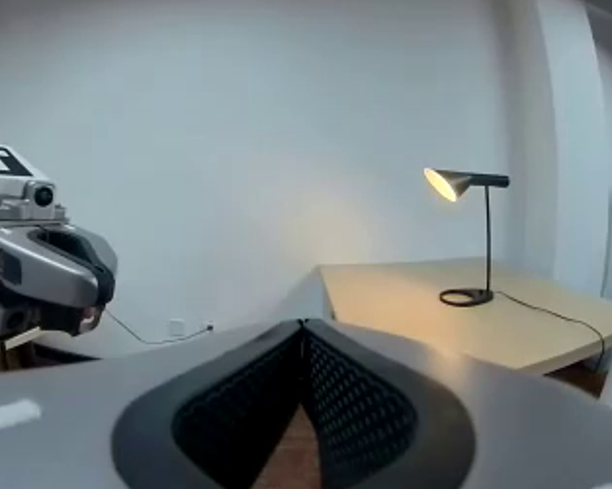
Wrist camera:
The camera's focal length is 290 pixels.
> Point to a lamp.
(470, 180)
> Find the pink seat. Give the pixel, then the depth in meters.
No pink seat in view, so I can't say.
